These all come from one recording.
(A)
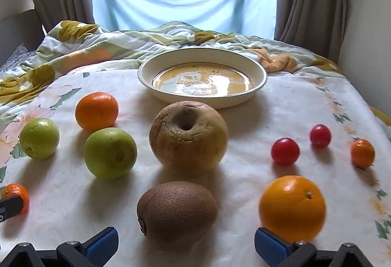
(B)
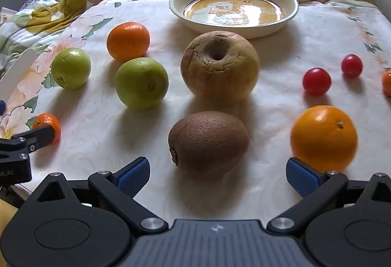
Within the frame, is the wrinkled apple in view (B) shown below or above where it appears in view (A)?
above

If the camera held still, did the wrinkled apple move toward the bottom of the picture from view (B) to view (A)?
yes

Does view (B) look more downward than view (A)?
yes

